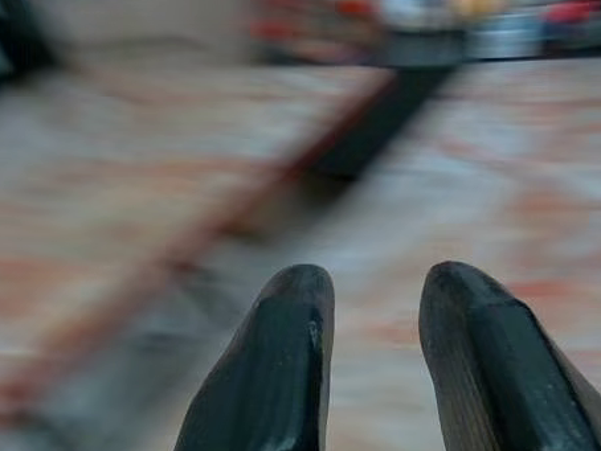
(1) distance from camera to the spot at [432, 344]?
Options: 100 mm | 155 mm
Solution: 100 mm
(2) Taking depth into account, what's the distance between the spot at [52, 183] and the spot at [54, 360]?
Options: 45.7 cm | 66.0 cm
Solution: 45.7 cm
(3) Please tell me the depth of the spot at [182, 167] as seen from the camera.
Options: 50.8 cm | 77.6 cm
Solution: 77.6 cm
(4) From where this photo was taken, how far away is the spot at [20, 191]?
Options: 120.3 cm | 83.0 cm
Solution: 83.0 cm
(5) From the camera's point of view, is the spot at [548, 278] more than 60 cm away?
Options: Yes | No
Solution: No
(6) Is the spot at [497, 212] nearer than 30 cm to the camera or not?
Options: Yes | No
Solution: No
